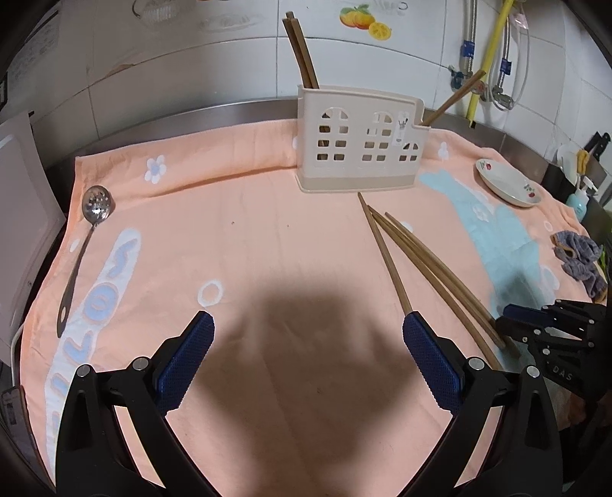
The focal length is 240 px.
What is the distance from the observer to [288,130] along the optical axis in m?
0.33

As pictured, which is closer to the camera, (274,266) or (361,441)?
(361,441)

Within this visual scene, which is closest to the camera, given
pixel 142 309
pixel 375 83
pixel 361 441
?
pixel 361 441

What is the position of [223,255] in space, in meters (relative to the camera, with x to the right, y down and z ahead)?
(-0.087, 0.009, 0.232)

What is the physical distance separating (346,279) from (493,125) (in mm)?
652

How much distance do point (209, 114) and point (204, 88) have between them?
0.05m

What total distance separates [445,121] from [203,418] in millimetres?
602

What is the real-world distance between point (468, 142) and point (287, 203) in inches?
18.15

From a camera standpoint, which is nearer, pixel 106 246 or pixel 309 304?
pixel 309 304

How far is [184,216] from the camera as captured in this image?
27.6cm

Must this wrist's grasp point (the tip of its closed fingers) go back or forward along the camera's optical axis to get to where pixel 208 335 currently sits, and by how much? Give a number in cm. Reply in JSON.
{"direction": "back", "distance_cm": 3.1}

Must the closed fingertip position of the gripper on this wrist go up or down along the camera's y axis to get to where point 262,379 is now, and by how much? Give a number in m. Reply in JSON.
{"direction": "down", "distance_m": 0.060}

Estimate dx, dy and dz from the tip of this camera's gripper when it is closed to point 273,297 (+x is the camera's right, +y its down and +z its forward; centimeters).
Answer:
(-3.0, 0.9, 6.9)

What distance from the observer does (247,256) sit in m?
0.23

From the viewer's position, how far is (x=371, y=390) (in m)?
0.14

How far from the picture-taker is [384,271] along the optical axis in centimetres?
22.5

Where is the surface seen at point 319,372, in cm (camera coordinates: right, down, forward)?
(0.8, 9.1, 15.4)

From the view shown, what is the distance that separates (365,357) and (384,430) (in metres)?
0.06

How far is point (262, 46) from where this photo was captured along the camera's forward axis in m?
0.26

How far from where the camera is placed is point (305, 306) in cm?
19.5

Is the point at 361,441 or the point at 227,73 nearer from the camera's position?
the point at 361,441

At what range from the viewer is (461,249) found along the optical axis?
25.3cm

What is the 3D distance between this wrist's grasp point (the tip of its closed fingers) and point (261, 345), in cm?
6.5

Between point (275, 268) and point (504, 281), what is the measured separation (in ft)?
0.90

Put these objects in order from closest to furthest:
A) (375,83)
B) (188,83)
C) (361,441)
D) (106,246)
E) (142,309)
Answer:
(361,441)
(142,309)
(106,246)
(188,83)
(375,83)

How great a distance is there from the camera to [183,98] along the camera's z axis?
0.28 m

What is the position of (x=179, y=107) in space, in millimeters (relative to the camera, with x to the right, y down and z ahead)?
(-206, -223, 287)
